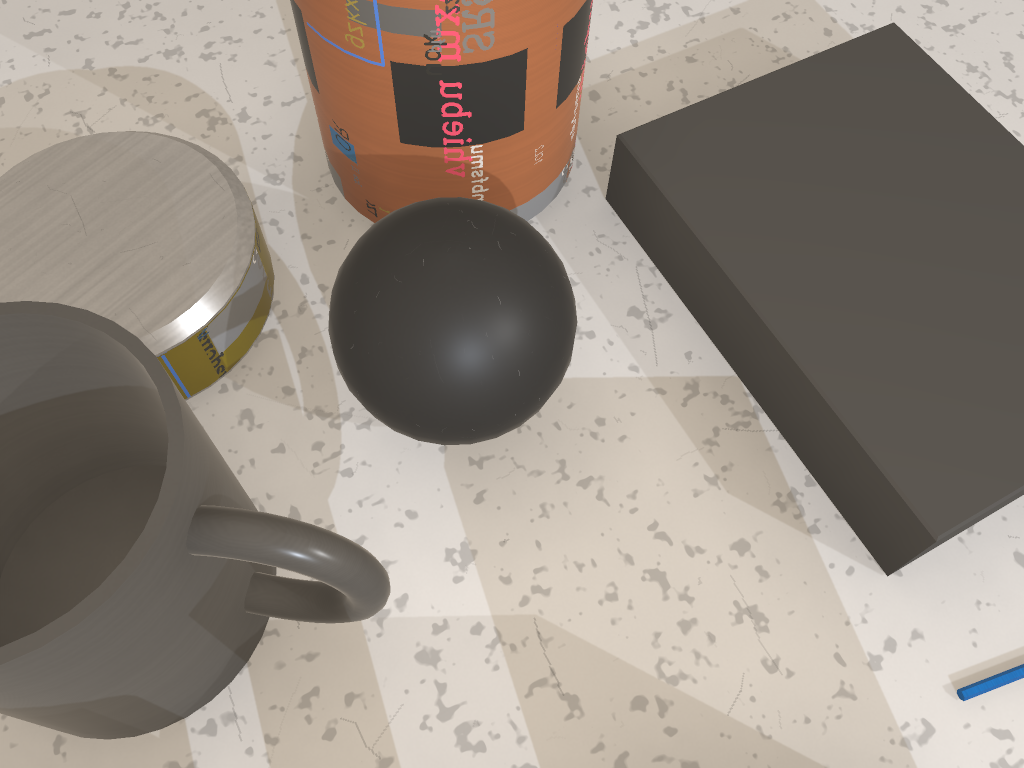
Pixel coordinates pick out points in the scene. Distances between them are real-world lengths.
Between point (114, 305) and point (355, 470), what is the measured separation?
79 millimetres

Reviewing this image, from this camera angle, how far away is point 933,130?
282 mm

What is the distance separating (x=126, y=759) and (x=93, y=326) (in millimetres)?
112

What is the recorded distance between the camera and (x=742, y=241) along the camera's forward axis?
0.853 ft

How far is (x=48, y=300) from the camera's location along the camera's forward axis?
24.2 centimetres

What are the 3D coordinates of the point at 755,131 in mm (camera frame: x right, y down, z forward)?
(76, -79, 280)

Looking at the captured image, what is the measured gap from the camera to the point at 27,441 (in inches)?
8.78

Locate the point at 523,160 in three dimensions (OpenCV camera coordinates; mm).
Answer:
(3, -66, 266)

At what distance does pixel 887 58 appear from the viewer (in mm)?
297

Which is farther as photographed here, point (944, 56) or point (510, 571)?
point (944, 56)

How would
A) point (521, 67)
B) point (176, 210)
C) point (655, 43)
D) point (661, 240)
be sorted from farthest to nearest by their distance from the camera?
point (655, 43), point (661, 240), point (176, 210), point (521, 67)

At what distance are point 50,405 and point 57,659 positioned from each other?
0.255 feet

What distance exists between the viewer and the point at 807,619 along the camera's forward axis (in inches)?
9.49

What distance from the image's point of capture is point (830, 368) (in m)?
0.241

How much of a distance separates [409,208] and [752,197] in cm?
10.6

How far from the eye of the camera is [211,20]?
344 millimetres

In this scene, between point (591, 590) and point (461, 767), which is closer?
point (461, 767)
